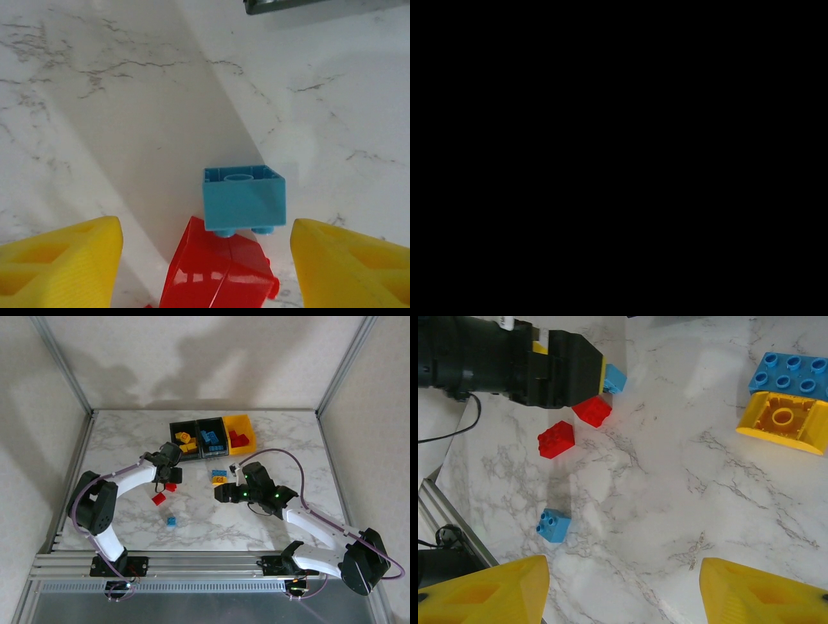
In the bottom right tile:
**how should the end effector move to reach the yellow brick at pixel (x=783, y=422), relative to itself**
11.6 centimetres to the right, 2.8 centimetres up, 11.4 centimetres forward

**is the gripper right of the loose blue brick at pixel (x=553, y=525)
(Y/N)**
Y

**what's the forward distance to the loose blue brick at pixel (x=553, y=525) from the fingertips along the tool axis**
17.1 centimetres

